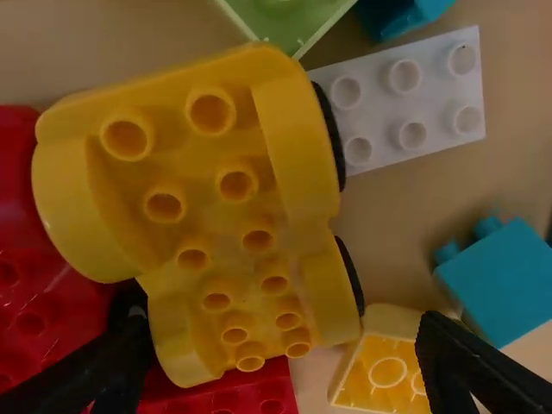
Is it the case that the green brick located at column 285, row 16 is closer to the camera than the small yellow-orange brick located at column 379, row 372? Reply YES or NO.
YES.
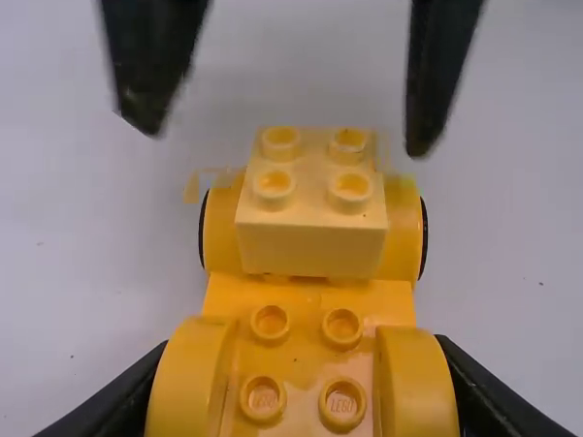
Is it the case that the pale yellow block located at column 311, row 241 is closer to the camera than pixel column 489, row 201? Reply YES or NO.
YES.
